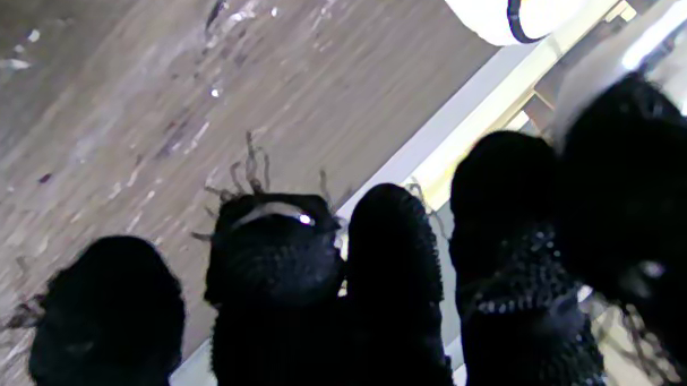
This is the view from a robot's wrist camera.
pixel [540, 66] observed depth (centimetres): 47.6
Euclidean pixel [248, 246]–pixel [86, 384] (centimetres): 3.0
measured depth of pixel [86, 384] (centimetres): 8.8
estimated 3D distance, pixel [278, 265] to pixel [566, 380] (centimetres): 5.3
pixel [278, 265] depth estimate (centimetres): 9.3
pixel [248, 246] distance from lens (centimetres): 9.4
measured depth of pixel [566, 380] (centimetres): 10.2
